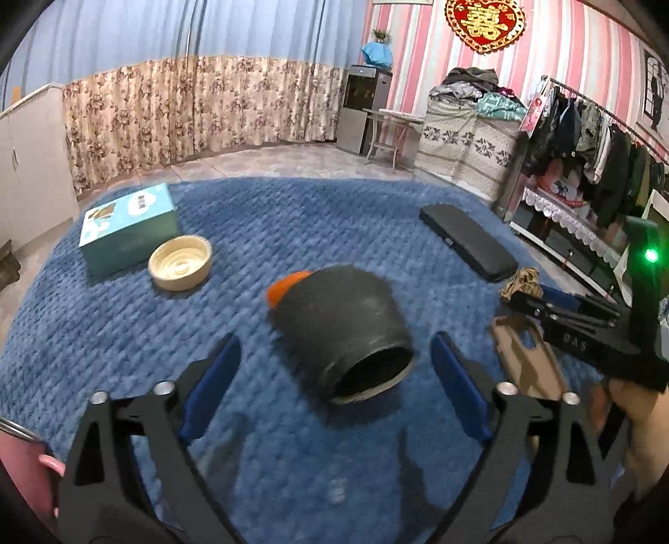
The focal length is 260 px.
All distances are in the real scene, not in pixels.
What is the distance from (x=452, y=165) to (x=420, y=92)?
1.036 m

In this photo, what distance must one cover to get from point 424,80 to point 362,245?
8.933 feet

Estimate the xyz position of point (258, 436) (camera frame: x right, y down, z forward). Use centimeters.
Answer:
(-4.4, 9.8, 12.2)

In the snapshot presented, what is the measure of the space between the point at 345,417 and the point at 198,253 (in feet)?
0.611

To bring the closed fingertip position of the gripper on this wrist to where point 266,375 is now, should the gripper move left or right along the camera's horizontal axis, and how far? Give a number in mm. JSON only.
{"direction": "left", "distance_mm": 44}

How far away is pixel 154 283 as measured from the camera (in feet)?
0.630

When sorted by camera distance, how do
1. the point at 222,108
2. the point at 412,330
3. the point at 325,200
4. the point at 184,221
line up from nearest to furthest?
1. the point at 412,330
2. the point at 184,221
3. the point at 325,200
4. the point at 222,108

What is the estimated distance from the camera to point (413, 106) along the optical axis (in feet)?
7.400

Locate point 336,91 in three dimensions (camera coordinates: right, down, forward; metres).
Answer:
(0.023, -1.978, 2.443)

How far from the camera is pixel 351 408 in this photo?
14.4cm

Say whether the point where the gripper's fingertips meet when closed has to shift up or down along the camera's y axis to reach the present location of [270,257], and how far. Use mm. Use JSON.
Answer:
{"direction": "up", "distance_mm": 43}

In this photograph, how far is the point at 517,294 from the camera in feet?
0.656

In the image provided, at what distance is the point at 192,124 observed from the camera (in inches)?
67.82

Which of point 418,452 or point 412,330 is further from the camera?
point 412,330

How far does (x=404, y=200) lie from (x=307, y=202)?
15.4 centimetres

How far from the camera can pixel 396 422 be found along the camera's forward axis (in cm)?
13.8

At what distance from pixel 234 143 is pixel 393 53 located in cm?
198.8

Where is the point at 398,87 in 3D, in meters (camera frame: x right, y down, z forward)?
(0.699, -1.948, 2.258)

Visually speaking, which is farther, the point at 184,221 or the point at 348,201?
the point at 348,201

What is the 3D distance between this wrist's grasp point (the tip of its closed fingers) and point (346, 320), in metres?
0.011

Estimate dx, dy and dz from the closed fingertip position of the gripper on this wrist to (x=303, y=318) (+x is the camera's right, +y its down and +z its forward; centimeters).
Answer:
(-1.6, -0.7, 0.7)

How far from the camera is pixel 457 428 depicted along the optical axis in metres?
0.135

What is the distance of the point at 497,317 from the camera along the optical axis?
211 mm

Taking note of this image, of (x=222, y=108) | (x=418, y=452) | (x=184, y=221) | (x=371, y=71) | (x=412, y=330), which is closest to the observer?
(x=418, y=452)

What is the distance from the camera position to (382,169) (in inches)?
91.36

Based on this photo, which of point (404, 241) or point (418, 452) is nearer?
point (418, 452)

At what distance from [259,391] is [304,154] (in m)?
2.514
